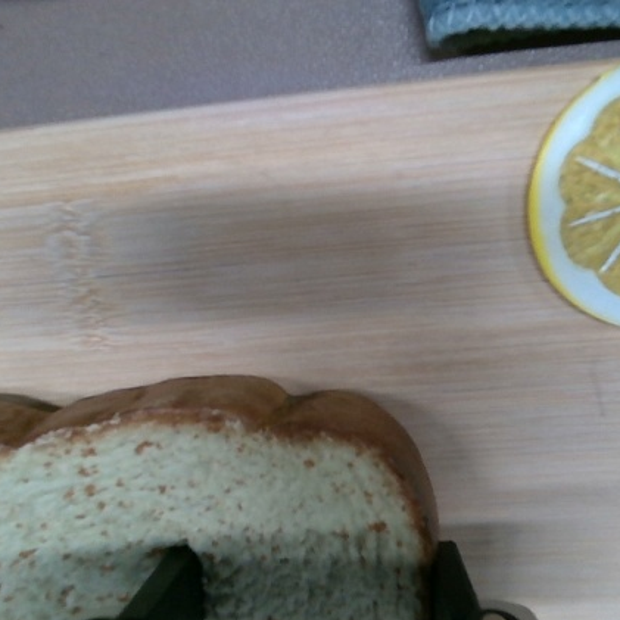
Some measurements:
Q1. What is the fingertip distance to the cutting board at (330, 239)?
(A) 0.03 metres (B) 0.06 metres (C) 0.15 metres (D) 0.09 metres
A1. D

